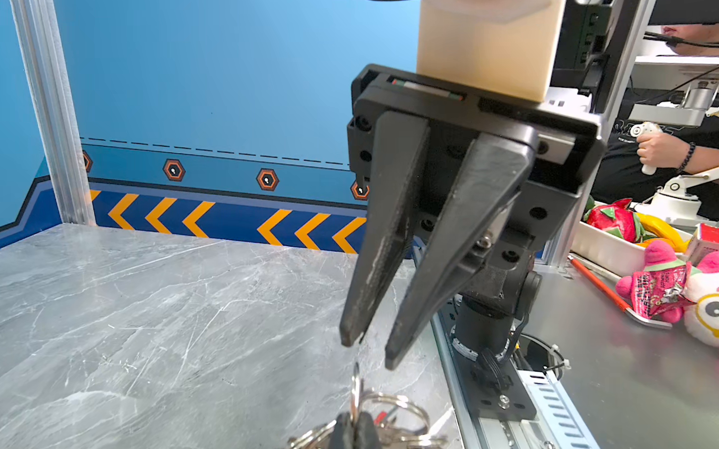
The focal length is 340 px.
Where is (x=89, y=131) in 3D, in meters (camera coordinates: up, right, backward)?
(0.175, -0.547, -0.680)

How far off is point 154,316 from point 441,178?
431 mm

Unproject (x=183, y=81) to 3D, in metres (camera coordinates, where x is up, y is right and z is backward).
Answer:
(0.253, -0.336, -0.647)

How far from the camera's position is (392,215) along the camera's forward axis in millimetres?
118

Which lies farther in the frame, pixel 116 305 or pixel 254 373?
pixel 116 305

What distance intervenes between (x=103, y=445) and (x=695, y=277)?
2.529ft

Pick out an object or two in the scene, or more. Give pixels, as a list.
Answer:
- keyring [358, 391]

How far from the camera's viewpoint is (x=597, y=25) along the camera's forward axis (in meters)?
0.201

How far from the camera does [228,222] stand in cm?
72.5

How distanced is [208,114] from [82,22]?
0.258 m

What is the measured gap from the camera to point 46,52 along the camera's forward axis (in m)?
0.614

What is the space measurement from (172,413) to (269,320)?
15.7cm

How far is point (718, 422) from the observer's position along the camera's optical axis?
1.198 ft

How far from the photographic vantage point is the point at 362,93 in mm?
152

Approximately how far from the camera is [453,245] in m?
0.111

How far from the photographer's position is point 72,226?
64.8 centimetres

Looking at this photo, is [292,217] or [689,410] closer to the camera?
[689,410]

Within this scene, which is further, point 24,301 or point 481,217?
point 24,301
